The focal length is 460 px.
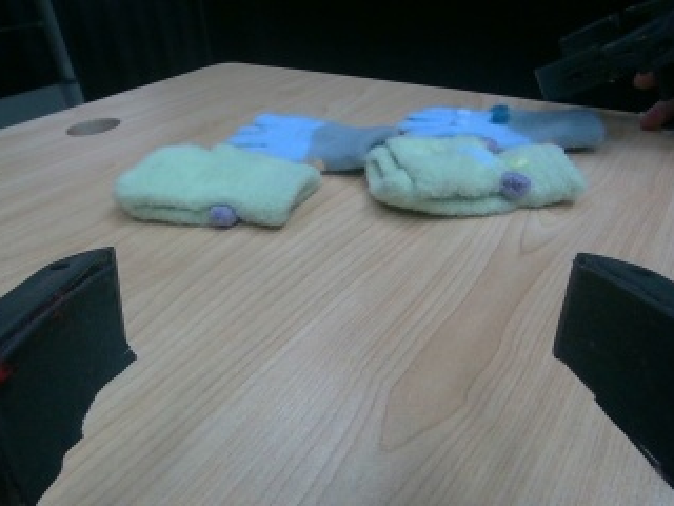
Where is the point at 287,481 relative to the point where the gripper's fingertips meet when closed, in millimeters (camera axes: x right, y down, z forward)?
(-15, 60, 18)

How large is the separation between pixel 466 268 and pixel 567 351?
0.122m

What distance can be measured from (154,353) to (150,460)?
4.7cm

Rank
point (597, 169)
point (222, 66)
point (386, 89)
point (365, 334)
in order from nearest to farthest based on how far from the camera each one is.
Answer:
1. point (365, 334)
2. point (597, 169)
3. point (386, 89)
4. point (222, 66)

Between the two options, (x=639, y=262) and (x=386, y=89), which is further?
(x=386, y=89)

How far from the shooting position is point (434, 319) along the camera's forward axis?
0.618 feet

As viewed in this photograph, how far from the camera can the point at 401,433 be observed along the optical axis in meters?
0.145

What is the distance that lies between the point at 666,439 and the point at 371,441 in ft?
0.277

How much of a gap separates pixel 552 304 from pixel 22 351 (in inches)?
7.47

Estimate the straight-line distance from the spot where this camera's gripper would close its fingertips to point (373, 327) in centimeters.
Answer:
7.7

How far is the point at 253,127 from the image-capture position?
1.191ft

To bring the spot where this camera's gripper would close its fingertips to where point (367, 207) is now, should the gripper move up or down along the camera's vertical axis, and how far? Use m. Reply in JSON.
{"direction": "up", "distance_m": 0.033}

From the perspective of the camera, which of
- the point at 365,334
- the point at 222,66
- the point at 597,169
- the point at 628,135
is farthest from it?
the point at 222,66

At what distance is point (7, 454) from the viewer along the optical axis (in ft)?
0.186

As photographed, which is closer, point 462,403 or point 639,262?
point 462,403

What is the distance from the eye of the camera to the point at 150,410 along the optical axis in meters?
0.151

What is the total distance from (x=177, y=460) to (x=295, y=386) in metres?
0.045

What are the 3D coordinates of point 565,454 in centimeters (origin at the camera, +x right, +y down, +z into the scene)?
(6.7, 5.9, 14.0)

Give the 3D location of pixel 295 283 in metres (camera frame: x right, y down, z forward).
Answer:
(-0.019, 0.014, 0.208)

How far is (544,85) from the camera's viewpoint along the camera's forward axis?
346 mm

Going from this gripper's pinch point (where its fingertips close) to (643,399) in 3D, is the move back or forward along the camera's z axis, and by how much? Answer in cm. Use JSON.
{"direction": "back", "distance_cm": 3.5}

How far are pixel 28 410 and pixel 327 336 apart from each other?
0.126 metres

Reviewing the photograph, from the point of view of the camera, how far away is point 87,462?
0.443ft

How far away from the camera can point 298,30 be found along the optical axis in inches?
28.84

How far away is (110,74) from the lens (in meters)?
1.657

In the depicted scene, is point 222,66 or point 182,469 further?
point 222,66

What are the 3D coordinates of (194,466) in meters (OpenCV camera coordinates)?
(-0.043, 0.065, 0.135)
